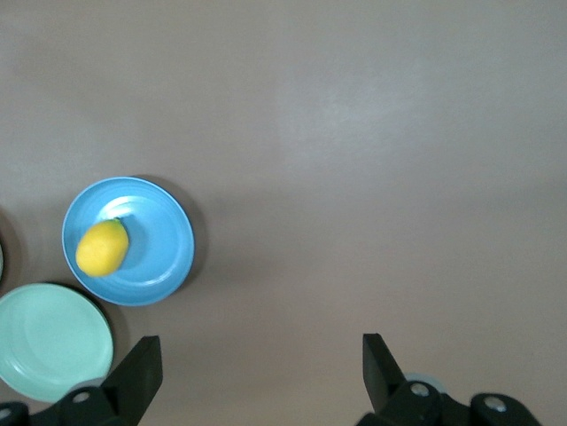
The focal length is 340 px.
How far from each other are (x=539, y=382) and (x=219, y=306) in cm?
54.5

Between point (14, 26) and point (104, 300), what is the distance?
428mm

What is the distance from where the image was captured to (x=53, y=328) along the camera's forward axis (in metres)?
0.56

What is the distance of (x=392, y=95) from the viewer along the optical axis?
0.50 metres

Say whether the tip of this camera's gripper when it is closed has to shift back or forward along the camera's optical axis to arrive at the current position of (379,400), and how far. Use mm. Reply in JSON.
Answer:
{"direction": "back", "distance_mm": 42}

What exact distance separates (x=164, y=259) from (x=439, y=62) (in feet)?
1.66

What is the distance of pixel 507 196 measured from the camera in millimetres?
519

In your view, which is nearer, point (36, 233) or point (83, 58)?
point (83, 58)

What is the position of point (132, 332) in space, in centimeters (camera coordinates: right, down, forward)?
(-25.6, 19.6, 56.8)

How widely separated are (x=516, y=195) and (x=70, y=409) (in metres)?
0.60

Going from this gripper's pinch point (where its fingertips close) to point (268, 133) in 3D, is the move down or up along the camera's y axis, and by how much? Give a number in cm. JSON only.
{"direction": "up", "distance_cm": 18.0}

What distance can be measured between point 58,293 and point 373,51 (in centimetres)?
61.1

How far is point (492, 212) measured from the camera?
1.718ft

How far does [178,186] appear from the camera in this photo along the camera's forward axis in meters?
0.53

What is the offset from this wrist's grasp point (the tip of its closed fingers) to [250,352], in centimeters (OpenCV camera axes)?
(-4.8, 17.0, 40.5)

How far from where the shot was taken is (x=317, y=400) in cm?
57.9

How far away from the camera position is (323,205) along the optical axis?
527 millimetres

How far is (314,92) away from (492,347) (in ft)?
1.63

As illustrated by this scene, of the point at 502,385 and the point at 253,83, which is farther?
the point at 502,385

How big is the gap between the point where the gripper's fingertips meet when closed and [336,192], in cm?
38.1

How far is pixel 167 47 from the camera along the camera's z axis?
49.3cm

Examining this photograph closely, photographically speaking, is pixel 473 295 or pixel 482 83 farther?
pixel 473 295

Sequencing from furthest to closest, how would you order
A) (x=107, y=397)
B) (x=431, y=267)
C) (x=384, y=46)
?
(x=431, y=267) → (x=384, y=46) → (x=107, y=397)

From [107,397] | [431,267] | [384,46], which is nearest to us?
[107,397]

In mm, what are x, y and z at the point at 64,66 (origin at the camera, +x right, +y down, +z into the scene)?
(-326, -218, 500)

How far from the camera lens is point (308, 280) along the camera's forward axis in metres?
0.55

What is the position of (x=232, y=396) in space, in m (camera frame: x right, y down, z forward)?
(-0.091, 0.311, 0.582)
